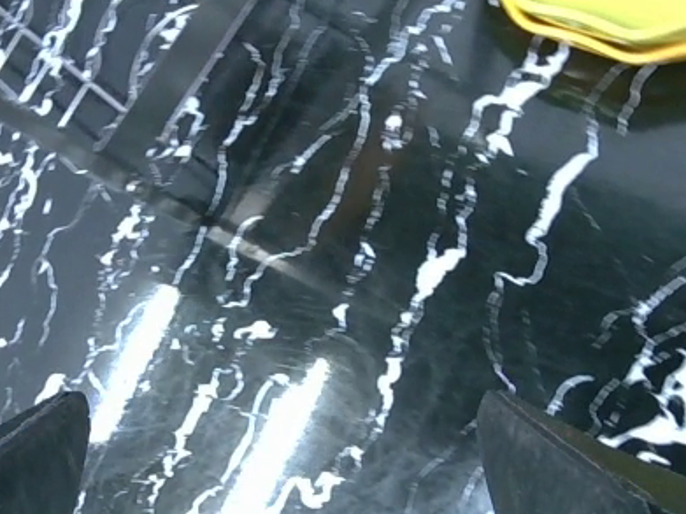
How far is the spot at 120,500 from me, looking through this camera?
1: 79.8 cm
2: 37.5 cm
2
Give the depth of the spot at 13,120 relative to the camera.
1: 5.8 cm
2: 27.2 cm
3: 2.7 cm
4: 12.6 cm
2
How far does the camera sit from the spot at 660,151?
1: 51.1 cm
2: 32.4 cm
2
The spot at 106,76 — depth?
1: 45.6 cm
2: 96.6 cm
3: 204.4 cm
1
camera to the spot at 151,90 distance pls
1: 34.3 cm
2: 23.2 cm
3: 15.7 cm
1
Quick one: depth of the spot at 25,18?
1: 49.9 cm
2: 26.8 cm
1
